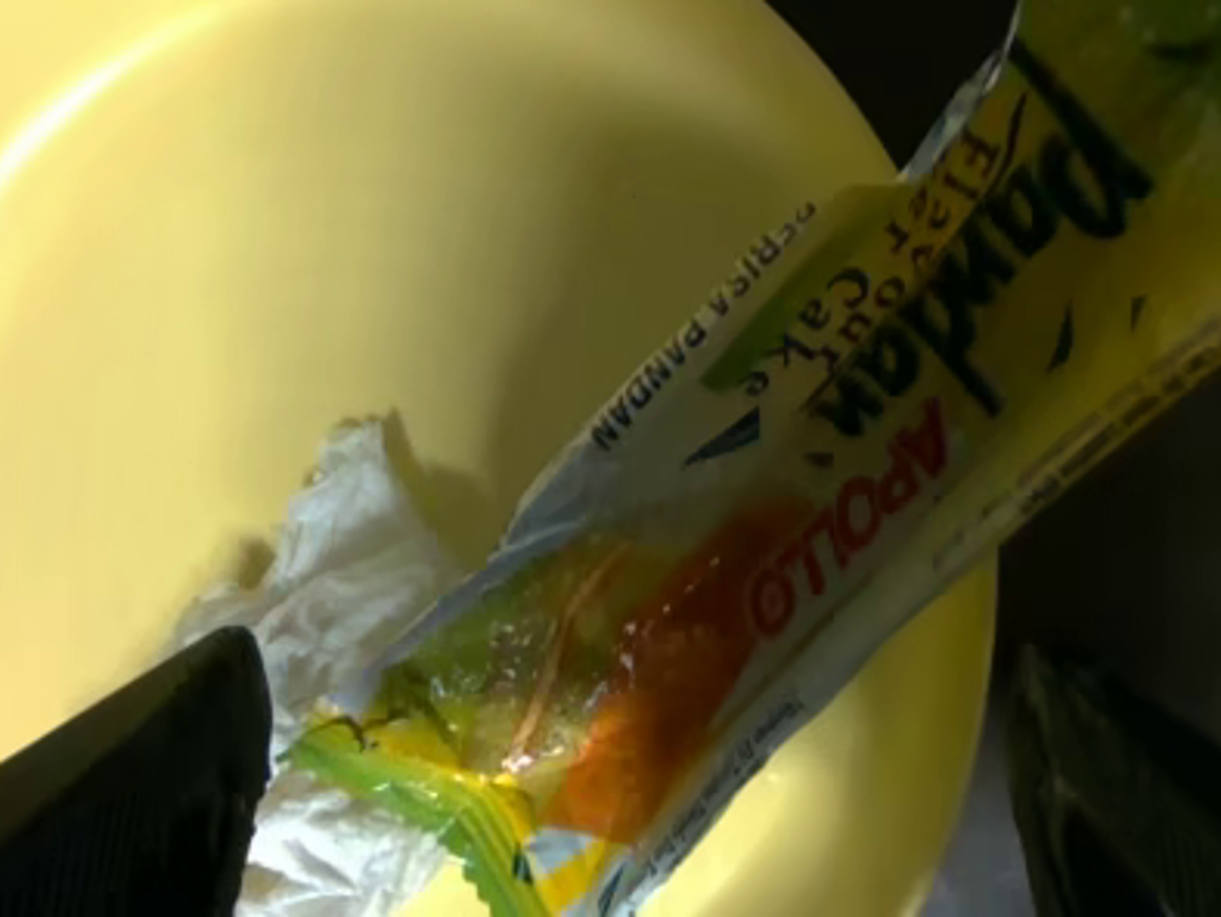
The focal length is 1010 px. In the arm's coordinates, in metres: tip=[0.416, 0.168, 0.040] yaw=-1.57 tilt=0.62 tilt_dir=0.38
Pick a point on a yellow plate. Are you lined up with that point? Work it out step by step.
Yellow plate: pixel (342, 144)
Spot straight below the gripper: (658, 696)
Offset right in the picture ≈ -0.057 m
Offset up in the picture ≈ 0.076 m
Picture right, in the arm's axes = (cos(yaw), sin(yaw)) = (cos(-1.57), sin(-1.57)) = (0.001, -1.000)
Picture up, in the arm's axes = (-sin(yaw), cos(yaw)) = (1.000, 0.001)
Move = offset right × picture right + offset up × picture up = -0.057 × (0.001, -1.000) + 0.076 × (1.000, 0.001) = (0.076, 0.057) m
New position = tip + move = (0.416, 0.168) + (0.076, 0.057) = (0.492, 0.225) m
Distance to move = √(0.076² + 0.057²) = 0.095 m
Lined up (within 0.02 m)? 0.095 ≥ 0.02, so no
